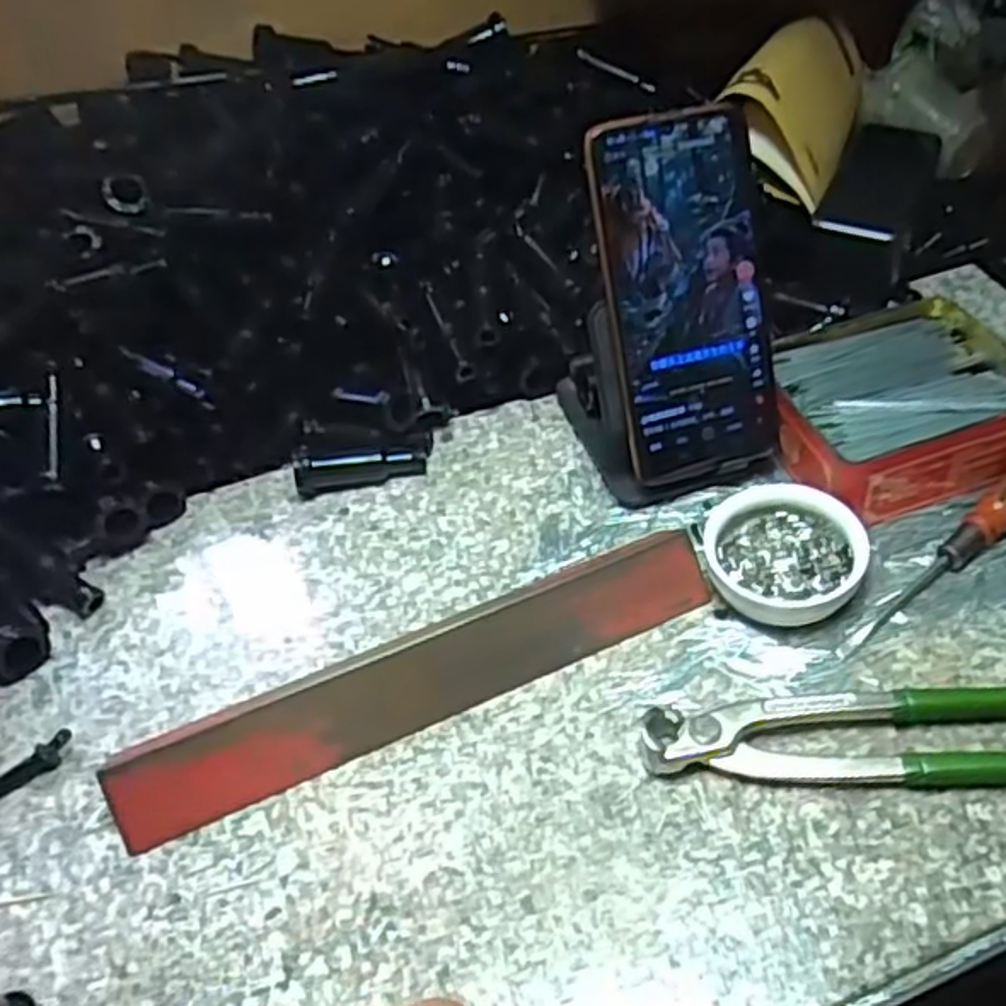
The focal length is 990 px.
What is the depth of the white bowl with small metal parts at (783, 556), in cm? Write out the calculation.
Edge pixels: (698, 556), (871, 556)
Physical size across the view ≈ 8.0 cm
Apparent size = 871 − 698 = 173 px
Depth = focal length × physical size ÷ apparent size = 990 × 8.0 ÷ 173 = 45.8 cm
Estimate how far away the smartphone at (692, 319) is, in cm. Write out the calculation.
Edge pixels: (660, 113), (714, 472)
Physical size across the view ≈ 17.0 cm
Apparent size = √((714 − 660)² + (472 − 113)²) = 363 px
Depth = focal length × physical size ÷ apparent size = 990 × 17.0 ÷ 363 = 46.4 cm
